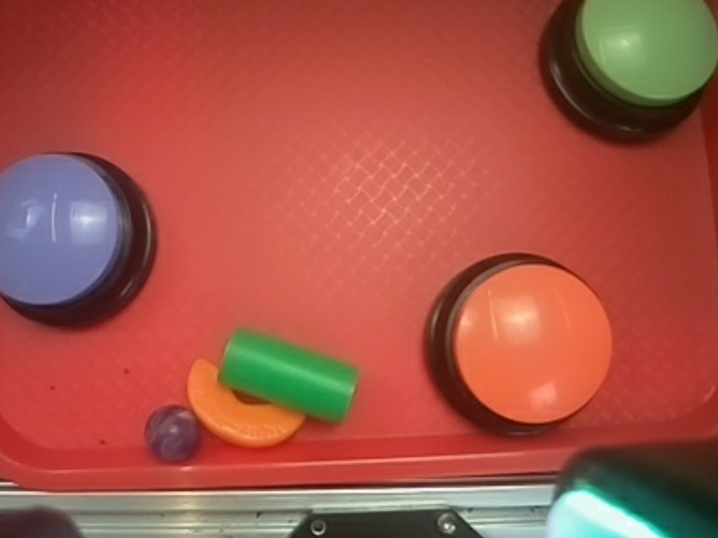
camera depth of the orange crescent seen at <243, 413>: 297 mm
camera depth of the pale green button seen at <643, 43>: 289 mm
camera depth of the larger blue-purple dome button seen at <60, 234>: 279 mm
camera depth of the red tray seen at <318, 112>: 318 mm
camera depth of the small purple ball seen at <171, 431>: 291 mm
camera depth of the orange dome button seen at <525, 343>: 276 mm
